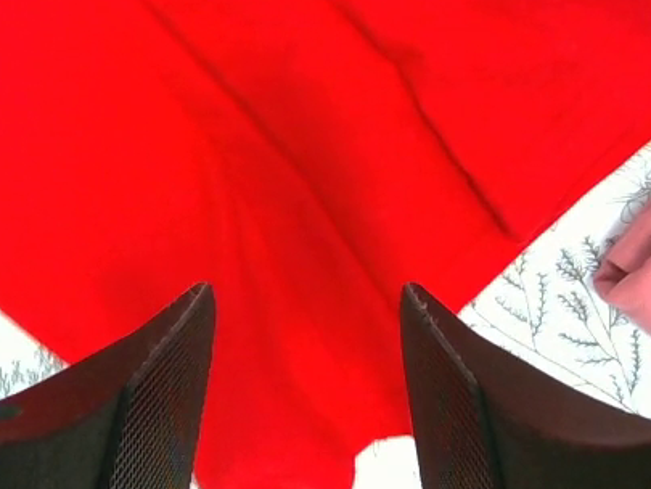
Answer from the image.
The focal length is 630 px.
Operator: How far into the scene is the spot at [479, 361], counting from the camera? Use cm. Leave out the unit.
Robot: 9.7
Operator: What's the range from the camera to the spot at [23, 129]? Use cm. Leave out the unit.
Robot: 20.8
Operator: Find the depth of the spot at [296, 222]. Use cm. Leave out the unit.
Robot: 22.7
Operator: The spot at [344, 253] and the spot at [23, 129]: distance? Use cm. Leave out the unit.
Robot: 11.9
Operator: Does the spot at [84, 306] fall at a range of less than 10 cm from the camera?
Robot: nope
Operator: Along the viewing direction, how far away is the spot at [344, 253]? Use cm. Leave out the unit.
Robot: 23.1
